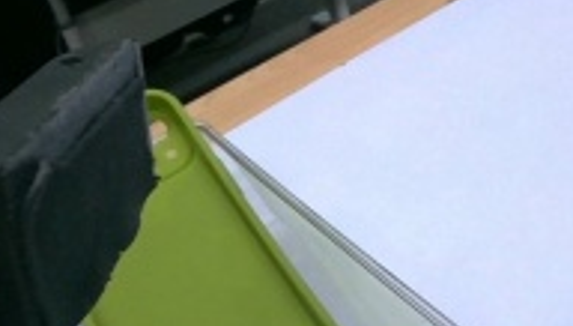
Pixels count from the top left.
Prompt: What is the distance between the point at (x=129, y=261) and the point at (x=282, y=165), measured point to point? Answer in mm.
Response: 136 mm.

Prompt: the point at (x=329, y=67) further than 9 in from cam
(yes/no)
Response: Yes.

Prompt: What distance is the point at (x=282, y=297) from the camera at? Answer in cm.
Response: 25.1 cm.

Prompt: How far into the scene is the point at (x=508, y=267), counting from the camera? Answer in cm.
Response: 27.0 cm.

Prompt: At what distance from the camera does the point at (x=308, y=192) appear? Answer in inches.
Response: 13.7 in.

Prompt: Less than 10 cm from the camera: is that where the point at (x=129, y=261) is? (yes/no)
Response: No.

